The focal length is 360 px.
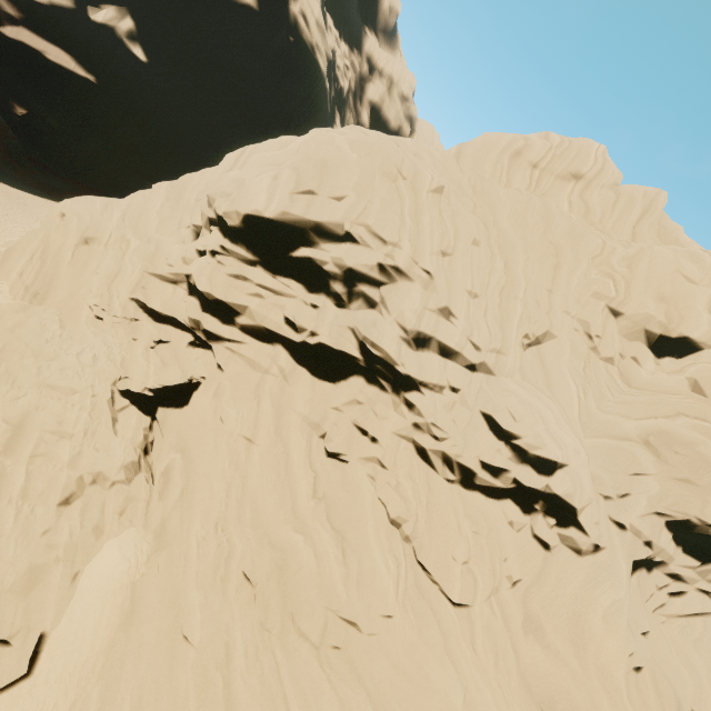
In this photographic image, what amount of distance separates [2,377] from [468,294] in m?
19.6

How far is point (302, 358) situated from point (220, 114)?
46646mm

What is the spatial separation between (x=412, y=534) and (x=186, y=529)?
931 centimetres

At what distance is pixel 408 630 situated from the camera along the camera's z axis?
1359 cm

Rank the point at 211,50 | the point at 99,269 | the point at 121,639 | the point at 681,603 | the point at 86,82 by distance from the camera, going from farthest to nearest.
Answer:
the point at 211,50, the point at 86,82, the point at 99,269, the point at 681,603, the point at 121,639

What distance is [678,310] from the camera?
63.8ft

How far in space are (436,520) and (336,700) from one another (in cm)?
722

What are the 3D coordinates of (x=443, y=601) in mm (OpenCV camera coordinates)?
(3676, 10242, 14797)

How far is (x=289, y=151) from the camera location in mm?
20219

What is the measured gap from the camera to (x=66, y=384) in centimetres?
1469

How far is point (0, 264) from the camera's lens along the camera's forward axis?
2302 cm

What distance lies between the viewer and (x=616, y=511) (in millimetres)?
15445

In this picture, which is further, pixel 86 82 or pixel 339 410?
pixel 86 82

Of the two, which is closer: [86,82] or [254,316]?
[254,316]

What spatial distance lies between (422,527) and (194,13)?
55.9m

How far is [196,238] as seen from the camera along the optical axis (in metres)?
21.4

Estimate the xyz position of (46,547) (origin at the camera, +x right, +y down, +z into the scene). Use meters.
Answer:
(-9.97, 6.17, 11.45)

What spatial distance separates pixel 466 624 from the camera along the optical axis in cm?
1444

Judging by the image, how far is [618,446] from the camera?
16469mm

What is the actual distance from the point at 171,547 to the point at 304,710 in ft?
22.5

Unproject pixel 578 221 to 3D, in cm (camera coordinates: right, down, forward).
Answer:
(1481, -890, 2364)

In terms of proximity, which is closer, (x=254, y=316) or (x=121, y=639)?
(x=121, y=639)

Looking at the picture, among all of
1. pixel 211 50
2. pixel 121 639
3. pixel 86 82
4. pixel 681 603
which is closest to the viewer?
pixel 121 639
